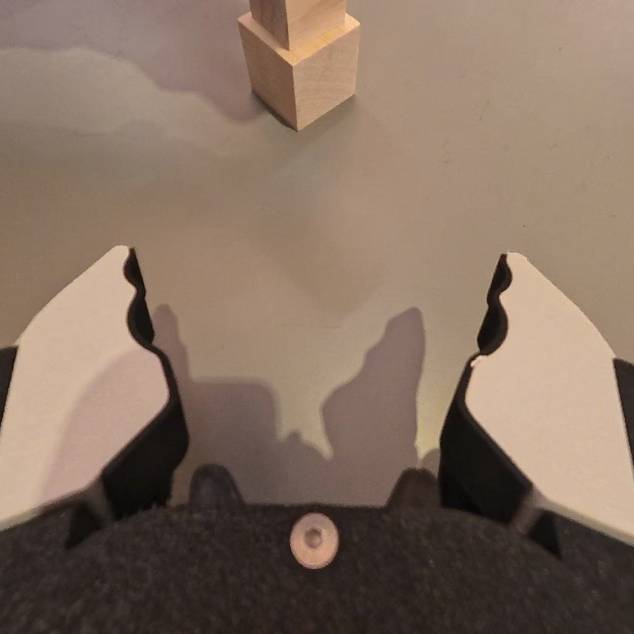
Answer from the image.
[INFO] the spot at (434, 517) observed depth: 55 millimetres
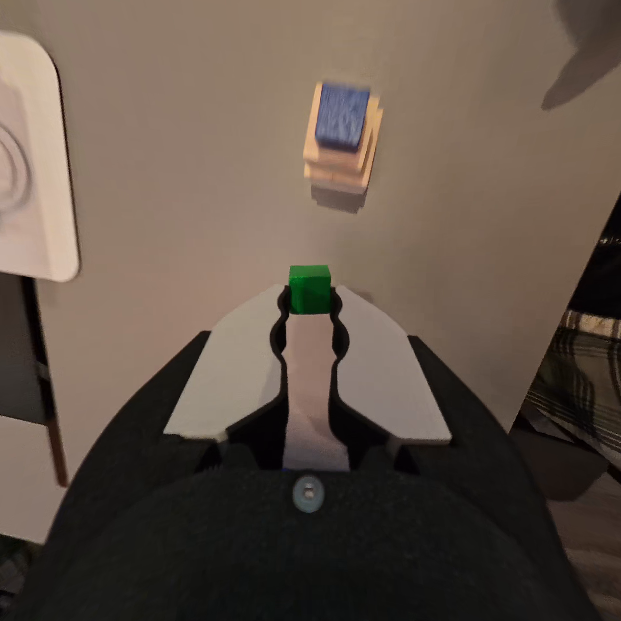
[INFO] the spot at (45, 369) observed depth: 373 millimetres
